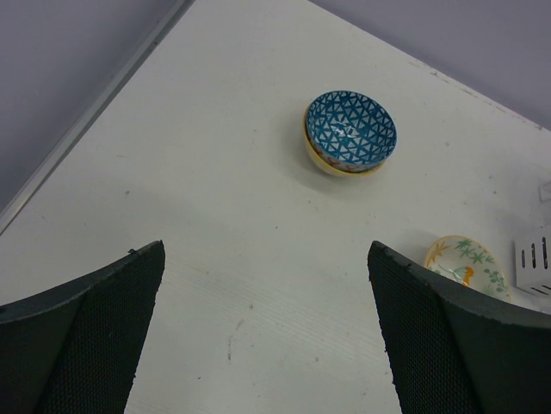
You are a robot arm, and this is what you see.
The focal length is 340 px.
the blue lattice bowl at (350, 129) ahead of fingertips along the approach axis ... 31.6 cm
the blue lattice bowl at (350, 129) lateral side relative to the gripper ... Right
